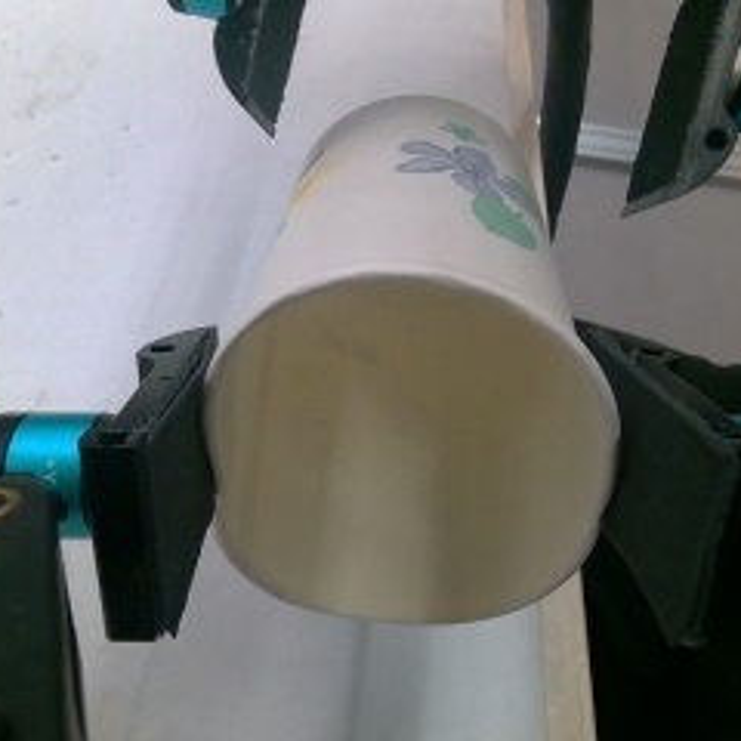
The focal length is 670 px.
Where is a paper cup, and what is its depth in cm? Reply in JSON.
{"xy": [415, 412], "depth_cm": 8.0}
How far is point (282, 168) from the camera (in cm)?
28.2
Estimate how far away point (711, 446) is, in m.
0.065
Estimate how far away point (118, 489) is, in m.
0.071
